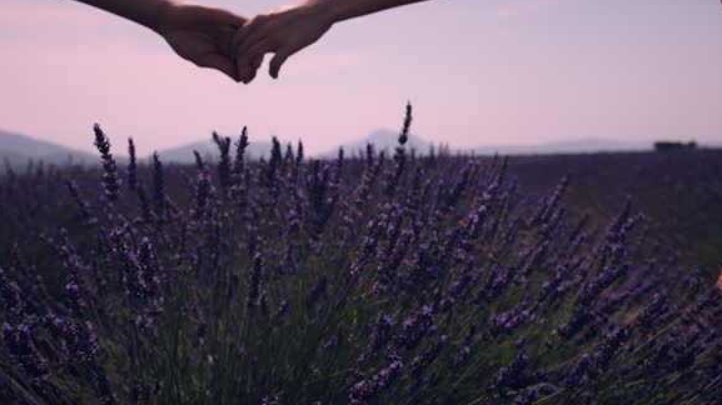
the purple flower located at <106, 164> measured length (cm):
7.0
viewer distance to the purple flower located at <106, 164> (cm):
57.5
